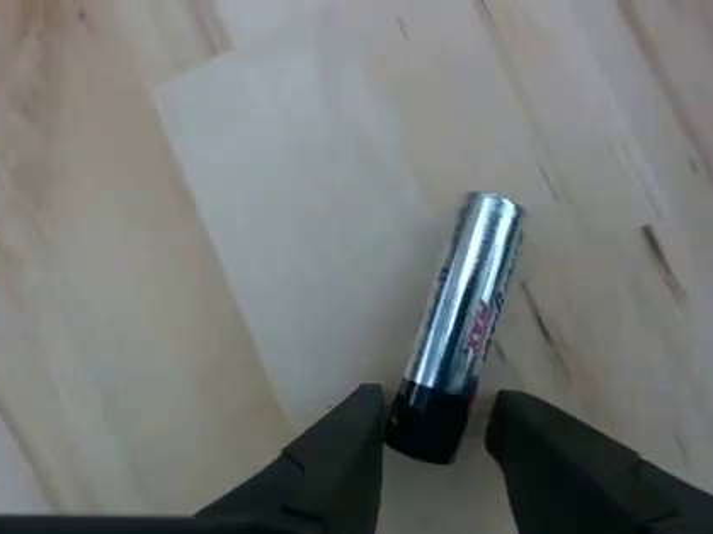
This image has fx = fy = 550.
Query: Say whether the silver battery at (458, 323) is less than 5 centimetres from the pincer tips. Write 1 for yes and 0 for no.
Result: 1
